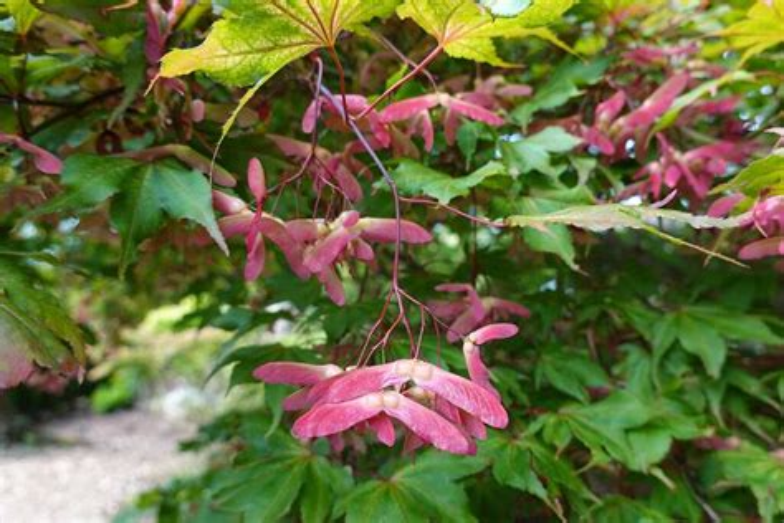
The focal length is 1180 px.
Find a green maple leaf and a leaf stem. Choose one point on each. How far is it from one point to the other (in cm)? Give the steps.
Green maple leaf: at (627, 220), depth ≈ 20.9 cm
Leaf stem: at (402, 80), depth ≈ 23.3 cm
Gap across the image ≈ 4.9 cm
Depth gap = 23.3 − 20.9 = 2.4 cm
Total distance = √(gap across the image² + depth gap²) = √(4.9² + 2.4²) = 5.5 cm
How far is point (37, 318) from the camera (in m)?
0.239
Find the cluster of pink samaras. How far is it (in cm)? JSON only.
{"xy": [396, 399], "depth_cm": 19.7}
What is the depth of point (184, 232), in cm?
26.3
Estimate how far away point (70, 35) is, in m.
0.306
